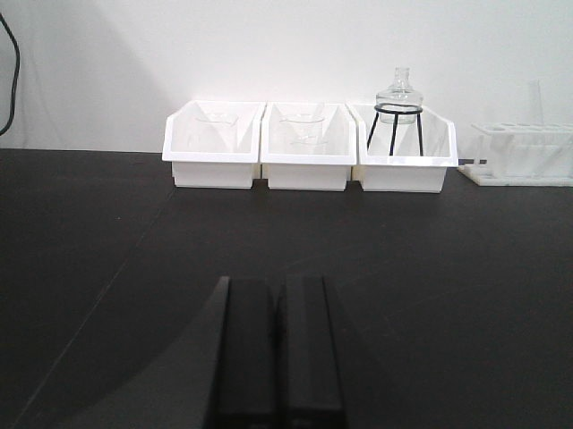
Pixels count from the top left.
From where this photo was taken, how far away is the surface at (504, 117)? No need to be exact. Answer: 87 cm
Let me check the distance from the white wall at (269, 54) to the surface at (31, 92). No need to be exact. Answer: 47 cm
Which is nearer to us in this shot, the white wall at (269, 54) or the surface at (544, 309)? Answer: the surface at (544, 309)
